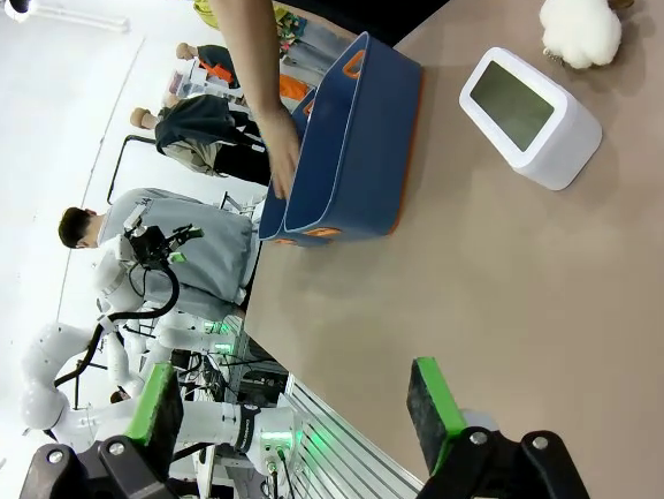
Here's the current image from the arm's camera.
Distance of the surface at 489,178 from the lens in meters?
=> 0.371 metres
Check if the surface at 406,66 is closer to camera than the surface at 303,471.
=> yes
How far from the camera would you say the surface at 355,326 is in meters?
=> 0.556 metres
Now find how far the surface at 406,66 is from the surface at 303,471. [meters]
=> 0.916 metres
